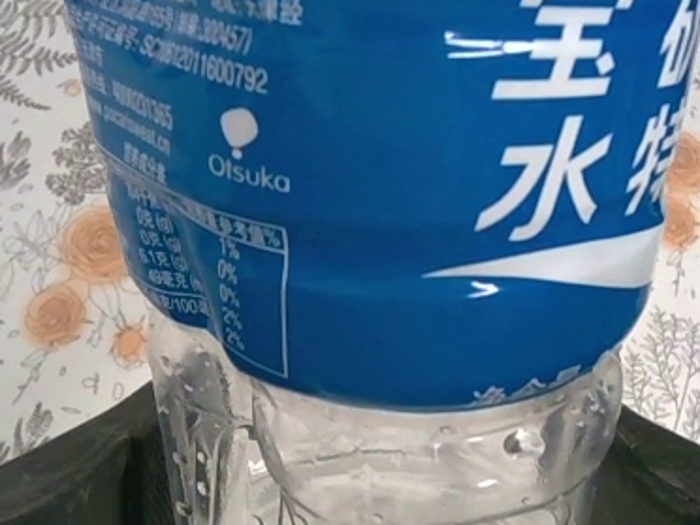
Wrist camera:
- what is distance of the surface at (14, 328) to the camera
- The distance between the lens and the surface at (14, 328) is 35.1 cm.
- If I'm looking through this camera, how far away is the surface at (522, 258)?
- In camera coordinates, the surface at (522, 258) has a depth of 6.4 cm.
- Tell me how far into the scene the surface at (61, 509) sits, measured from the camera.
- The surface at (61, 509) lies at roughly 7.6 cm from the camera.
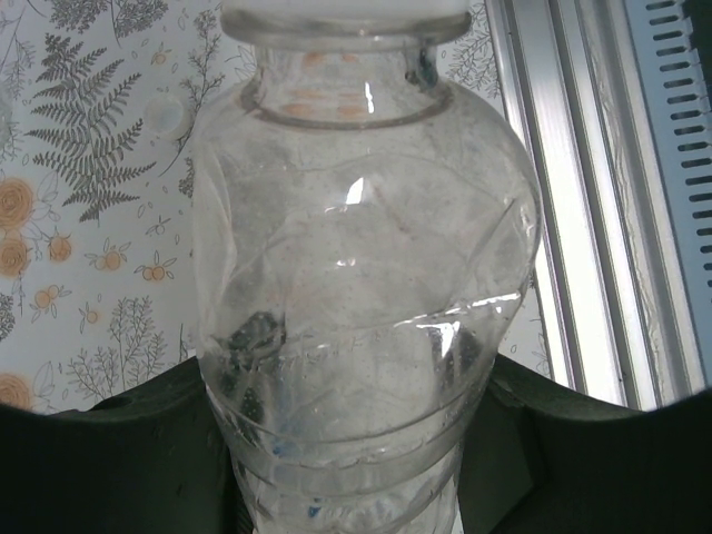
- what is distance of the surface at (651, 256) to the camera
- The distance between the lens and the surface at (651, 256) is 27.6 cm.
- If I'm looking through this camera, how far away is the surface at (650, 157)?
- In camera coordinates, the surface at (650, 157) has a depth of 28.2 cm.
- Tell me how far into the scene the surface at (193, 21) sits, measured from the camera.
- The surface at (193, 21) lies at roughly 32.8 cm from the camera.
